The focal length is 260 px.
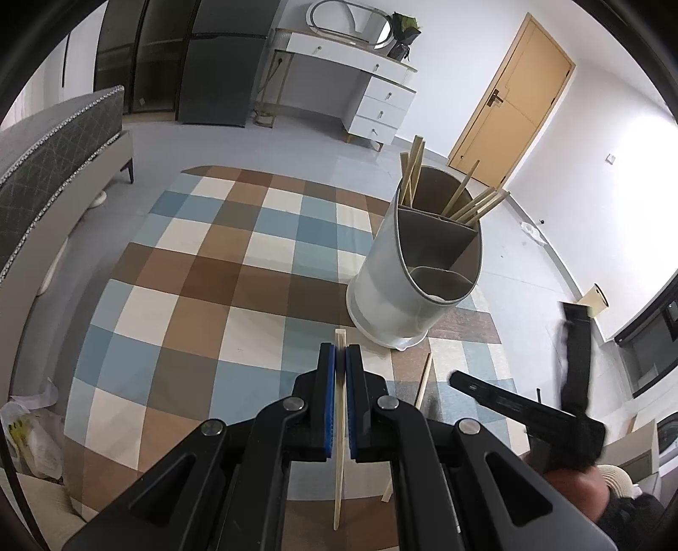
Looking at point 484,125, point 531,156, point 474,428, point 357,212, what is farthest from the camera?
point 531,156

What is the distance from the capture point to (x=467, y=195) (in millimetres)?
246

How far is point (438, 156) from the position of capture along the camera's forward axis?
223.6cm

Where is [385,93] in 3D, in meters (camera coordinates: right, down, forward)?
(0.315, -1.292, 1.347)

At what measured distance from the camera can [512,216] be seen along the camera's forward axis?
2.177 meters

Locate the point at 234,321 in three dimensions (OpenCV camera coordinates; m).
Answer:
(-0.109, 0.034, 0.260)

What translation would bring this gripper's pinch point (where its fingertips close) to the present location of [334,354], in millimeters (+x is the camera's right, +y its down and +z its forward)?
(-1, -6, -20)

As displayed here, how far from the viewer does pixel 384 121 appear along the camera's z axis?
1533mm

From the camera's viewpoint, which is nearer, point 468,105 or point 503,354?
point 503,354

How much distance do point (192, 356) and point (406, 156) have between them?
0.268 metres

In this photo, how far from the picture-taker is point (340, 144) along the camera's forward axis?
163.1cm

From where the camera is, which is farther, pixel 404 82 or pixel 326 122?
pixel 326 122

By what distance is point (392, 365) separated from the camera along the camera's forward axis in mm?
290

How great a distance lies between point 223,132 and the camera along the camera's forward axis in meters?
1.278

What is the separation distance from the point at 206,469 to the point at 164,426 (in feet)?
0.621

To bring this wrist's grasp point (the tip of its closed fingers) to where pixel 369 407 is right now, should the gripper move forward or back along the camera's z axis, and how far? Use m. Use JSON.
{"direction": "back", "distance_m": 0.056}

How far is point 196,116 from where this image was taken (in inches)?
48.09

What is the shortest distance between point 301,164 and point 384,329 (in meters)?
1.233

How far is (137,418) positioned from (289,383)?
15.7cm

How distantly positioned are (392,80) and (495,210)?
1.485 meters

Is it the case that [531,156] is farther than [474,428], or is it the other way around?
[531,156]

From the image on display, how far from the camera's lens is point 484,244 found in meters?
1.419

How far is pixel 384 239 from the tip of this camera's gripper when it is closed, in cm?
13.5

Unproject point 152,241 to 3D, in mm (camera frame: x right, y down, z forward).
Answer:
(-245, -63, 279)

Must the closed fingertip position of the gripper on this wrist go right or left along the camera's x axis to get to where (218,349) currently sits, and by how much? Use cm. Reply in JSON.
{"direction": "left", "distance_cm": 11.9}

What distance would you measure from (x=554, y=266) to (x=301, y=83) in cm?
281.6

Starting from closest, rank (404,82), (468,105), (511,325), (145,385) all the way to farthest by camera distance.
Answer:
(145,385) → (511,325) → (404,82) → (468,105)
